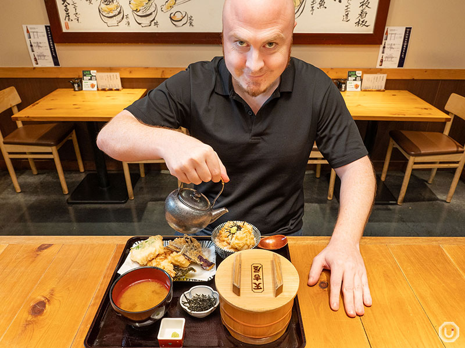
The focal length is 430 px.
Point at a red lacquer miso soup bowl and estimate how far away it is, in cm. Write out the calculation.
Position in the image: (142, 296)
Edges: (116, 312), (170, 276)
Size in pixels = sqrt((170 - 116)^2 + (312 - 276)^2) = 65 px
Actual size: about 11.7 cm
Distance from the camera = focal length * actual size / size in pixels = 430 * 11.7 / 65 = 77.4 cm
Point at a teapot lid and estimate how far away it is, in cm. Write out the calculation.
Position in the image: (194, 199)
Edges: (179, 191), (210, 207)
Size in pixels = sqrt((210 - 179)^2 + (207 - 191)^2) = 35 px
Actual size: about 6.9 cm
Distance from the camera = focal length * actual size / size in pixels = 430 * 6.9 / 35 = 84.8 cm
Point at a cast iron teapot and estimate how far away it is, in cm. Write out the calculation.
Position in the image: (190, 210)
Edges: (164, 210), (227, 209)
Size in pixels = sqrt((227 - 164)^2 + (210 - 209)^2) = 63 px
Actual size: about 12.4 cm
Distance from the camera = focal length * actual size / size in pixels = 430 * 12.4 / 63 = 84.6 cm
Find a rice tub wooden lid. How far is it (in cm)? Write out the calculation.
Position in the image: (256, 281)
Edges: (215, 278), (298, 283)
Size in pixels = sqrt((298 - 215)^2 + (283 - 278)^2) = 83 px
Actual size: about 14.1 cm
Distance from the camera = focal length * actual size / size in pixels = 430 * 14.1 / 83 = 73.0 cm
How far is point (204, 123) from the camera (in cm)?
112.3
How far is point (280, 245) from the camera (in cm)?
95.7
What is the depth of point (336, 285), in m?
0.85
